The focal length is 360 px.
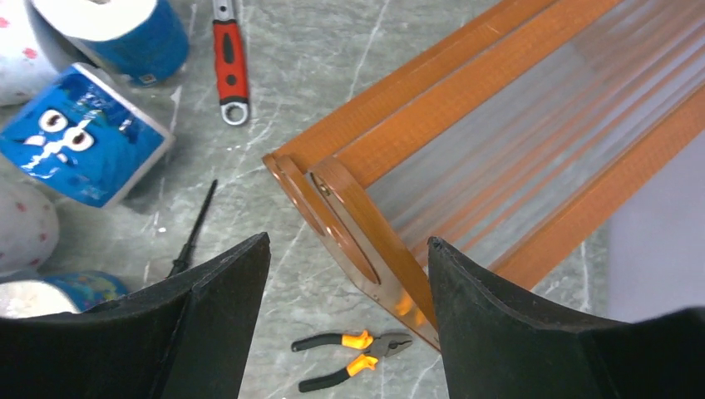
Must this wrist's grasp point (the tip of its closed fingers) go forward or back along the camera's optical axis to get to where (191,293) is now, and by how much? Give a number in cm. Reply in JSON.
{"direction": "back", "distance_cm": 6.4}

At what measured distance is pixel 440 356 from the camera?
0.452 metres

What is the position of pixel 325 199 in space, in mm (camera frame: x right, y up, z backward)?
(-16, -1, -170)

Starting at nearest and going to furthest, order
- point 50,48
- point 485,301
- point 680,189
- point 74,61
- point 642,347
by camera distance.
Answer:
point 642,347 → point 485,301 → point 50,48 → point 74,61 → point 680,189

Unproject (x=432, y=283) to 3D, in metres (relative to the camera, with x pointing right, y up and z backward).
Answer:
(0.027, -0.032, -0.133)

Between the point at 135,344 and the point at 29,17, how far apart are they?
414mm

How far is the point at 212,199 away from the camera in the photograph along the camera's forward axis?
0.430m

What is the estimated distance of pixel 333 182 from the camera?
152mm

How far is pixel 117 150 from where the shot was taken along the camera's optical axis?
0.336 m

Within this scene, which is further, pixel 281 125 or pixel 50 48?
pixel 281 125

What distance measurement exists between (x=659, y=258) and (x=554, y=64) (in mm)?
400

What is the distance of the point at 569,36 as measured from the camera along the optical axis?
0.624 feet

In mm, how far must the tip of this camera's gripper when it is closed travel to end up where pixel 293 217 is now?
303

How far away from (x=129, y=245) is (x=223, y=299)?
1.253ft

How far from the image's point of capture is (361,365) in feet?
1.382

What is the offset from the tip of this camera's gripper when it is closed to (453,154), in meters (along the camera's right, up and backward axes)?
(0.054, 0.041, -0.036)

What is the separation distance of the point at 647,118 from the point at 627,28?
0.179ft

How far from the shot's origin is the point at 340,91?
473 mm

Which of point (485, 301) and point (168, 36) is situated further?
point (168, 36)

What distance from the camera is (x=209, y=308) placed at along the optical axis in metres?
0.092

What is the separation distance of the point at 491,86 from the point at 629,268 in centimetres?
45.9

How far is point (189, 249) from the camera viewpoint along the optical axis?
411mm

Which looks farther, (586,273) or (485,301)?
(586,273)

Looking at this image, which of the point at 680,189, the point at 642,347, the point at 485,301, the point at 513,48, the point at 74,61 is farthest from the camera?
the point at 680,189

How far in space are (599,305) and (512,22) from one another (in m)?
0.464

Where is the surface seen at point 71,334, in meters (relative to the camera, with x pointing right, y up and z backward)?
(-0.039, -0.019, -0.049)

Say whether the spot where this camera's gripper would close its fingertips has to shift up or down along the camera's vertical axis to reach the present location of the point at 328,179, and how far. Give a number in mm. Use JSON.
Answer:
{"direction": "up", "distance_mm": 27}
